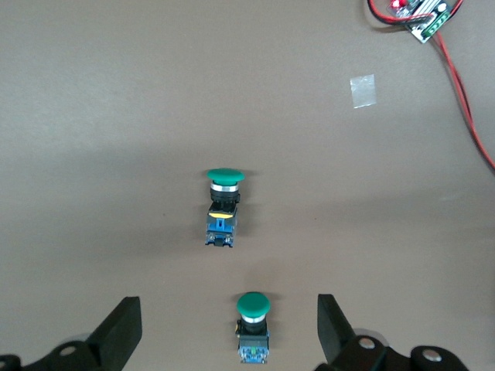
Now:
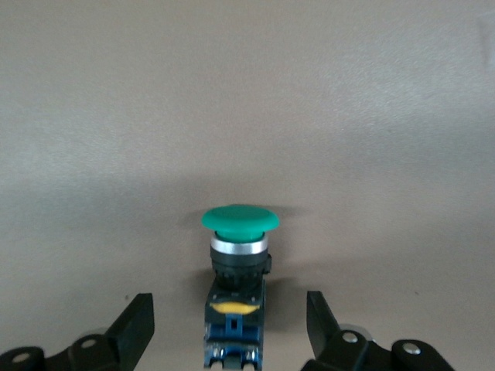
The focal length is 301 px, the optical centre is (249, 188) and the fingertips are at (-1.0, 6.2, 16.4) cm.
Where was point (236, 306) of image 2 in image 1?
[222, 214]
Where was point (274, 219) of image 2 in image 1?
[242, 175]
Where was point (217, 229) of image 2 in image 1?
[214, 179]
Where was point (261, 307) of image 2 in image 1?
[233, 216]
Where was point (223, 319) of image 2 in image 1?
[215, 221]
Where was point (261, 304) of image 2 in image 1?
[233, 215]
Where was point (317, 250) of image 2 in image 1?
[264, 193]
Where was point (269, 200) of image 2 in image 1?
[240, 166]
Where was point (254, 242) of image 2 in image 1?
[231, 186]
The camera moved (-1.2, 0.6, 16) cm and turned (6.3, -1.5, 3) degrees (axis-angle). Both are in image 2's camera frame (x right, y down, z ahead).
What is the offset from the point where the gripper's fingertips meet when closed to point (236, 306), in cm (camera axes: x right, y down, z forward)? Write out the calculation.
Match in image 1: (222, 214)
Lens distortion: small
Without the rotation = (222, 214) rotated by (-6.3, 1.5, -3) degrees = (232, 249)
Shift in y = 249 - 306 = -57 px
Pixels from centre = 249 - 188 = 61 px
Depth = (focal length × move down - pixels from centre × move ahead) / shift = (301 × 0.6 - 61 × 16) / (-57) = (180.6 - 976) / (-57) = -795.4 / (-57) = 14.0 cm
Right of the camera = (x - centre x) × depth / focal length = (236 - 249) × 14.0 / 301 = -0.6 cm
Down from the camera = (y - centre y) × depth / focal length = (306 - 188) × 14.0 / 301 = 5.5 cm
Offset = (right, down, depth) - fingertips = (-0.6, 5.5, 14.0) - (-1.0, 6.2, 16.4) = (0.4, -0.7, -2.4) cm
Between the fingers? yes
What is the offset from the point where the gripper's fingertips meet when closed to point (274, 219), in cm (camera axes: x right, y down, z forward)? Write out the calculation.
Match in image 1: (242, 175)
Lens distortion: small
Without the rotation = (242, 175) rotated by (-6.3, 1.5, -3) degrees = (250, 208)
Shift in x = 250 - 274 = -24 px
Pixels from centre = 250 - 249 = 1 px
Depth = (focal length × move right - pixels from centre × move ahead) / shift = (301 × (-1.2) - 1 × 16) / (-24) = (-361.2 - 16) / (-24) = -377.2 / (-24) = 15.7 cm
Right of the camera = (x - centre x) × depth / focal length = (274 - 249) × 15.7 / 301 = 1.3 cm
Down from the camera = (y - centre y) × depth / focal length = (219 - 188) × 15.7 / 301 = 1.6 cm
Offset = (right, down, depth) - fingertips = (1.3, 1.6, 15.7) - (-1.0, 6.2, 16.4) = (2.3, -4.6, -0.7) cm
Between the fingers? no
